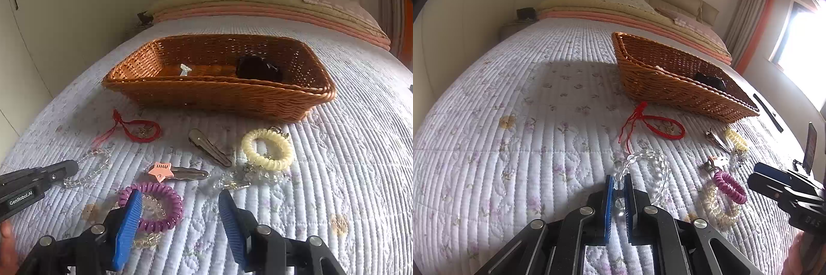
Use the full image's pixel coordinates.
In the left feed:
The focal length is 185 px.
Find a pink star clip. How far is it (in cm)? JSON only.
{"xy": [163, 171], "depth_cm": 17.0}
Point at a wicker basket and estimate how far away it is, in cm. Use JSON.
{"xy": [212, 96], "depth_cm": 18.6}
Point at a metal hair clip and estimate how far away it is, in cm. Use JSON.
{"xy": [209, 147], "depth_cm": 18.1}
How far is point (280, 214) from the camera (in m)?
0.128
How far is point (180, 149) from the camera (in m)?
0.194
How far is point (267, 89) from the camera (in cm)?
14.2
